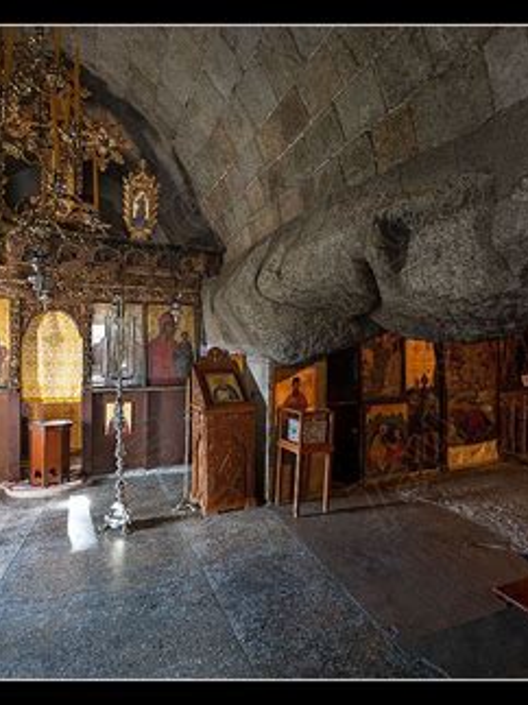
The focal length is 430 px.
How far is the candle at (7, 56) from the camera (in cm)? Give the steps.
Opposite edges: (10, 27), (4, 84)
True size ≈ 40.4 cm
Size in pixels = sqrt((10 - 4)^2 + (84 - 27)^2) = 57 px
Depth = focal length * true size / size in pixels = 430 * 40.4 / 57 = 304.8 cm
